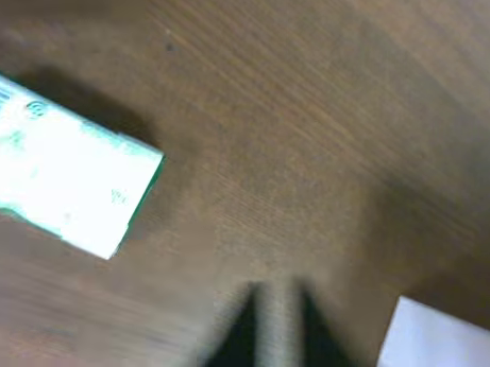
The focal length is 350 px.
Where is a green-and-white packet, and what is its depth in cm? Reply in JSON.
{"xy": [48, 192], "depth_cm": 15.5}
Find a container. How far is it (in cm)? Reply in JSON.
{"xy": [441, 335], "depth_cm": 22.3}
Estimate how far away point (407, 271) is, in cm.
27.3
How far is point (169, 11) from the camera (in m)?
0.205
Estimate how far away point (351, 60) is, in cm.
25.5
